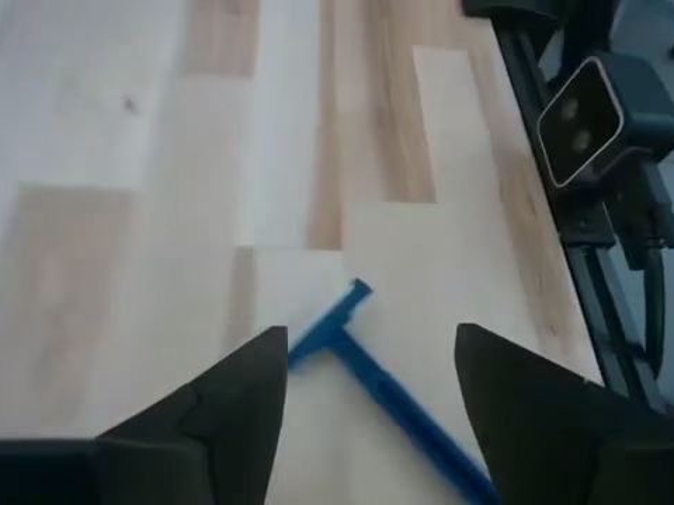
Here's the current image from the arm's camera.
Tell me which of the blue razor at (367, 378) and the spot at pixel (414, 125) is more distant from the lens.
Farther: the spot at pixel (414, 125)

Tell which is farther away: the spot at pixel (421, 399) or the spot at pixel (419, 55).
The spot at pixel (419, 55) is more distant.

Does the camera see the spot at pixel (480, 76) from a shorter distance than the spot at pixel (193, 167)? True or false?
false

